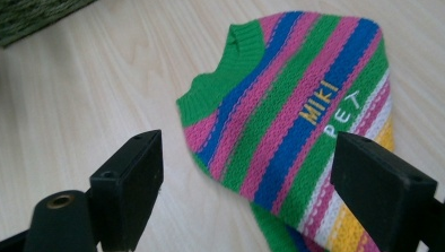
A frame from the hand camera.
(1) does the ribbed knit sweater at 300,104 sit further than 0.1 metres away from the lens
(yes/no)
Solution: yes
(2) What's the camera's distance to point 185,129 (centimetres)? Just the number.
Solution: 19.7
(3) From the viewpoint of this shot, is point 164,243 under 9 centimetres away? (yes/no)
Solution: no
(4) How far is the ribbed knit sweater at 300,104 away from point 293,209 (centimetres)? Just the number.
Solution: 7.3
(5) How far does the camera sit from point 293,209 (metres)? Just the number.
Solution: 0.150
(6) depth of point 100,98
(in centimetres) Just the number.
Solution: 23.7
